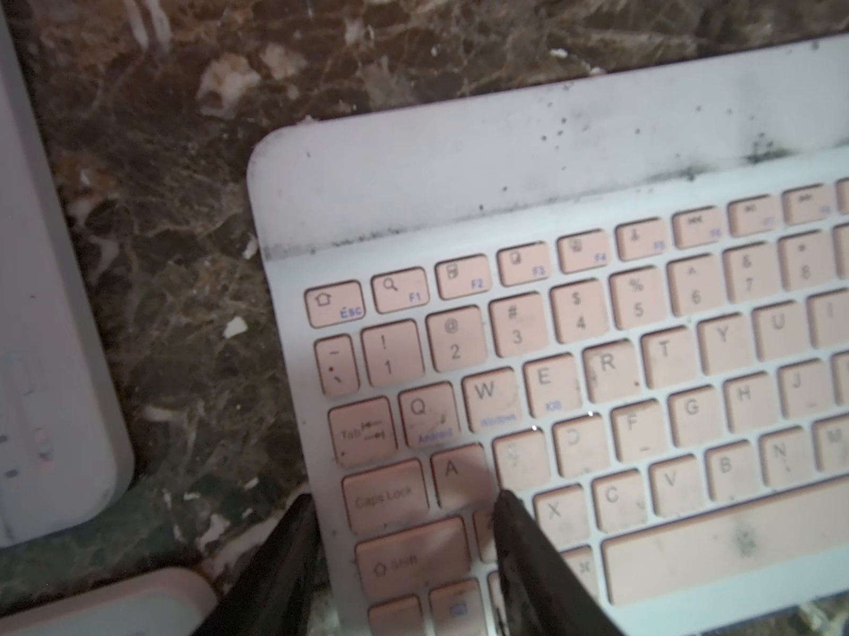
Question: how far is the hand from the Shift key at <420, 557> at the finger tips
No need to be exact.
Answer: about 1 centimetre

